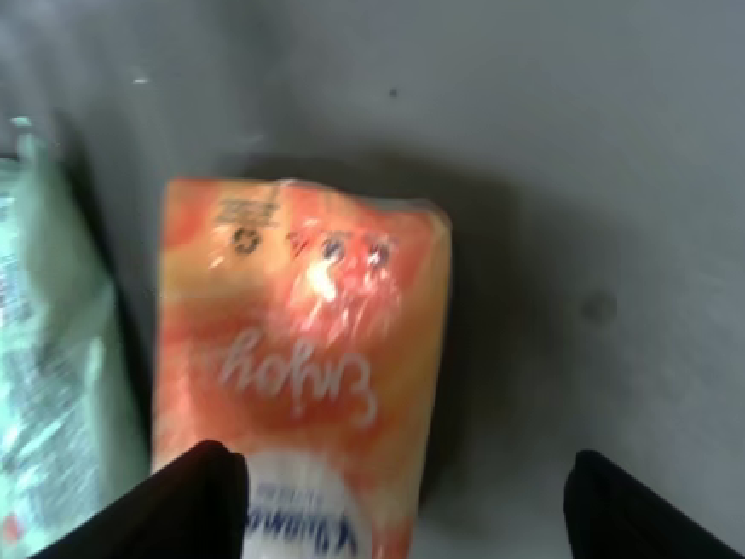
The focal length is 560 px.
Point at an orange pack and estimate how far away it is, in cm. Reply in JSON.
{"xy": [306, 270], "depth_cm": 9.8}
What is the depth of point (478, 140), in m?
0.113
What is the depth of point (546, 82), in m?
0.109
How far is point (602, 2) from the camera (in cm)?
10.6
